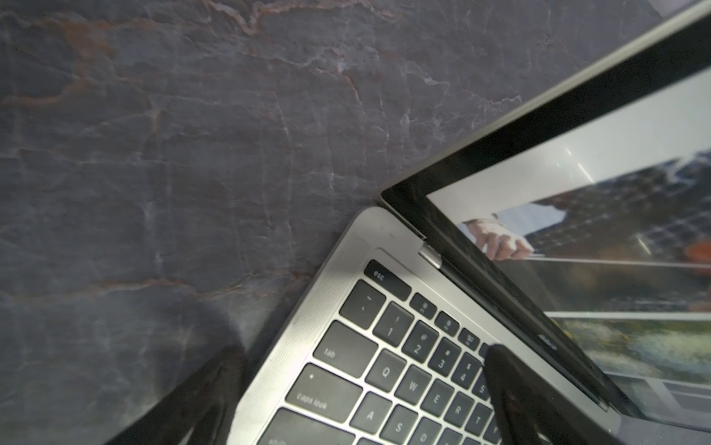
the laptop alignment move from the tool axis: 6.5cm to the right / 3.8cm up.
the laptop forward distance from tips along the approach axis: 1.7cm.
